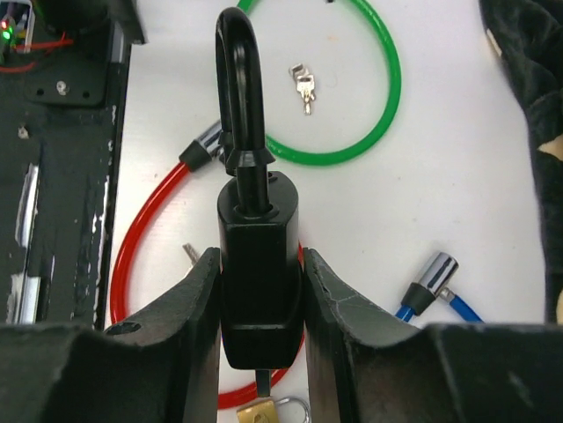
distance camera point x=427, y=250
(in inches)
14.4 in, roughly.
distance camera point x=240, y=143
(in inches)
3.8 in, roughly.
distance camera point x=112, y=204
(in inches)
13.2 in, roughly.
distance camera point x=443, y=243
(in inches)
14.6 in, roughly.
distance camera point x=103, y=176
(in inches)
13.2 in, roughly.
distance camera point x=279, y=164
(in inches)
14.3 in, roughly.
